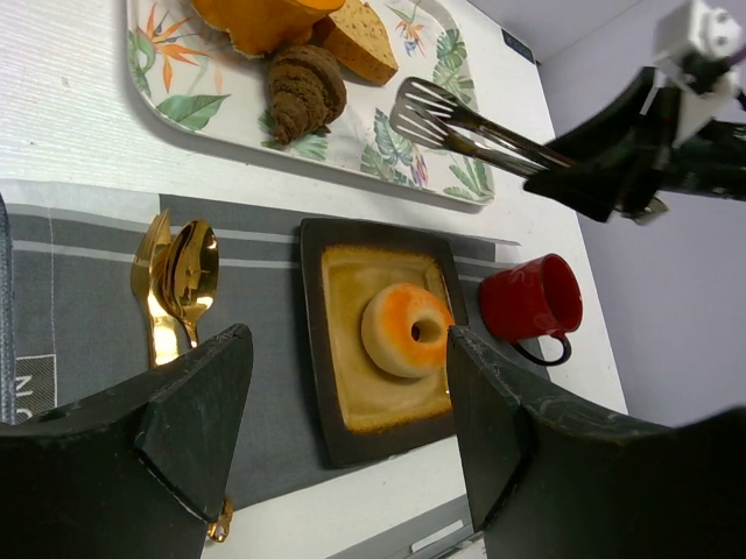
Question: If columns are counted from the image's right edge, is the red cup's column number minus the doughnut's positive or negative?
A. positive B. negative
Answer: B

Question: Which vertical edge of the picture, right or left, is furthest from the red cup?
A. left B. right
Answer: A

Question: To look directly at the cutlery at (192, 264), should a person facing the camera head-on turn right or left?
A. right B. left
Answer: A

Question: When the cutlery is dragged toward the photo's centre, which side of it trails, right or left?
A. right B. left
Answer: B

